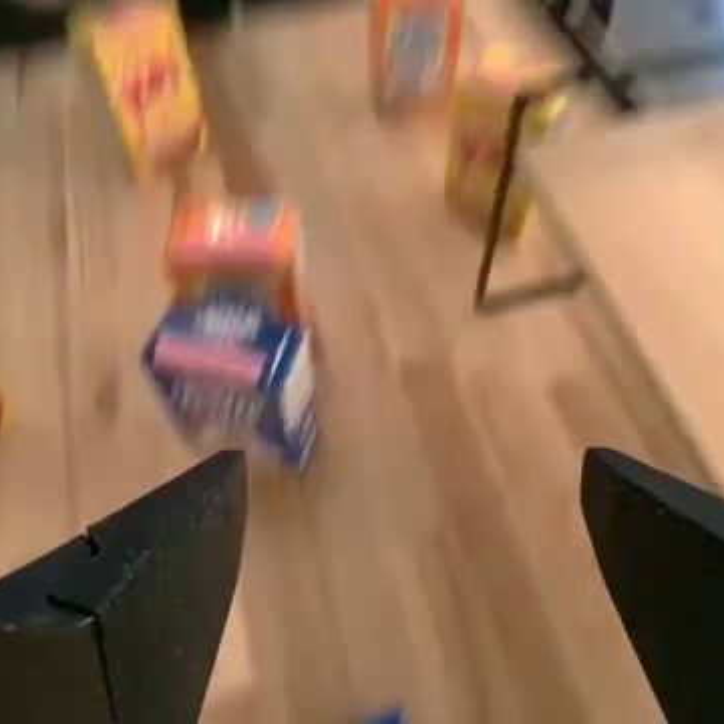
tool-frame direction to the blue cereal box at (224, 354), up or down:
down
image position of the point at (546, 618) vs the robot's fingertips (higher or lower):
lower
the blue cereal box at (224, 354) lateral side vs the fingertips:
left
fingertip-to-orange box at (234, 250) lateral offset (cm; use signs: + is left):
7.9
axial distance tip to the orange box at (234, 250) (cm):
25.7
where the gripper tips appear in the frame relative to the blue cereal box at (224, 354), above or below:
below
